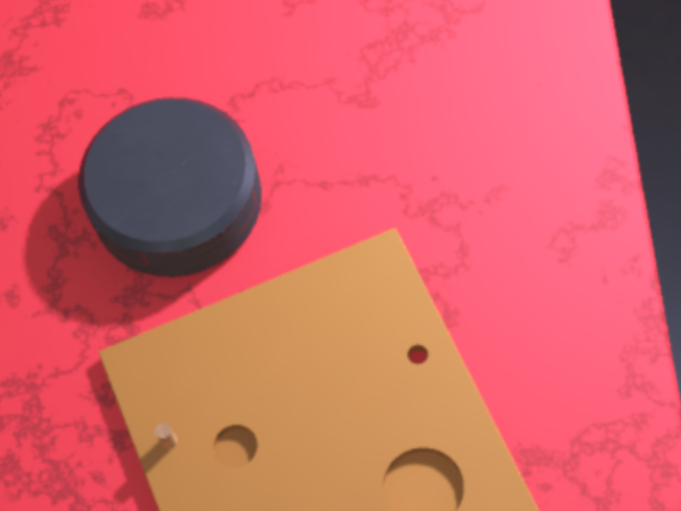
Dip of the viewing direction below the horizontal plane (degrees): 64
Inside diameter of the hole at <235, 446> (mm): 20
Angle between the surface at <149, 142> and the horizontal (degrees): 0
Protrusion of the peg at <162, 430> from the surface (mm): 16
